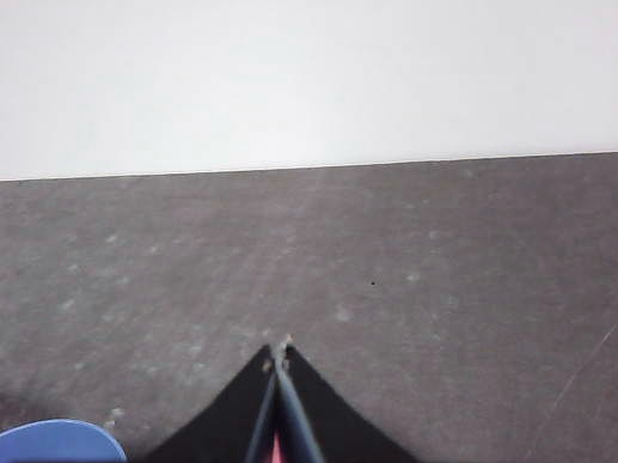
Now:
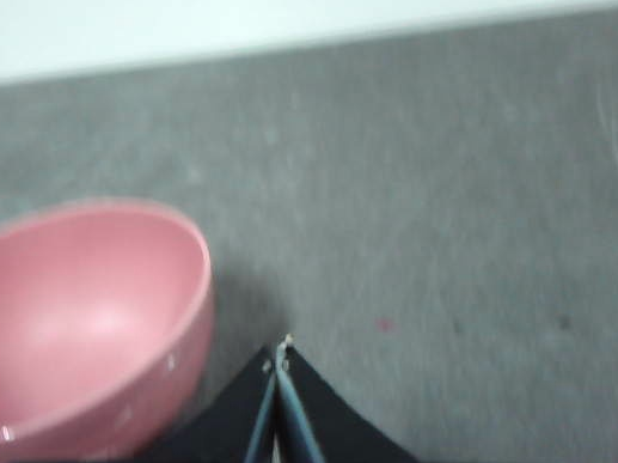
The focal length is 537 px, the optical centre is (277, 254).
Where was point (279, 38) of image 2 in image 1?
[411, 150]
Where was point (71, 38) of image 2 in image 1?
[220, 141]
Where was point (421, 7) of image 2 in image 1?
[558, 130]
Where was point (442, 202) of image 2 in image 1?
[592, 384]
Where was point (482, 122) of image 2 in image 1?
out of view
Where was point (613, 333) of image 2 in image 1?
out of view
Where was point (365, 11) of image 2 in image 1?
[499, 130]
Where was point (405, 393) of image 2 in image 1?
out of view
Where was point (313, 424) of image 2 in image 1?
on the gripper
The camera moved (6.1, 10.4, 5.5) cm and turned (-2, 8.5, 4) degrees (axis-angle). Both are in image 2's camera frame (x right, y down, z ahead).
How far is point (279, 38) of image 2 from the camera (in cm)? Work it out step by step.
Same point in image 1: (411, 150)
Lens distortion: small
With the camera's turn undone = (411, 150) rotated by (2, -8.5, -4) degrees = (322, 127)
Shift in y = 127 - 38 = 89 px
Pixels from centre = 127 - 254 = -127 px
Depth = (focal length × move down - pixels from centre × move ahead) / shift = (537 × 10.4 - (-127) × 5.5) / 89 = (5584.8 - (-698.5)) / 89 = 6283.3 / 89 = 70.6 cm
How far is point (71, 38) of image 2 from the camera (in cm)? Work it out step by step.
Same point in image 1: (220, 141)
Lens distortion: small
With the camera's turn undone = (220, 141) rotated by (2, -8.5, -4) degrees = (128, 125)
Shift in y = 125 - 38 = 87 px
Pixels from centre = 125 - 254 = -129 px
Depth = (focal length × move down - pixels from centre × move ahead) / shift = (537 × 10.4 - (-129) × 5.5) / 87 = (5584.8 - (-709.5)) / 87 = 6294.3 / 87 = 72.3 cm
